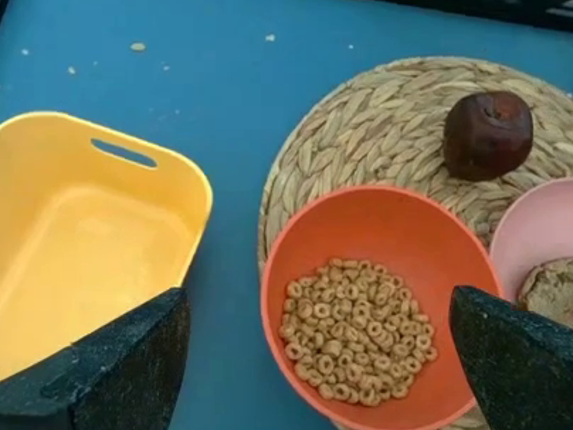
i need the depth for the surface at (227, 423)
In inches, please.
12.1 inches
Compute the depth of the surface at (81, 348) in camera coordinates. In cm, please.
7.2 centimetres
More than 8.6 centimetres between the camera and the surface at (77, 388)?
No
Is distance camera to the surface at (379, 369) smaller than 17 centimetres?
No
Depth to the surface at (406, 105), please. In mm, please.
413 millimetres
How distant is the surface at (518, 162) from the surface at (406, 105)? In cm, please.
11.4 centimetres
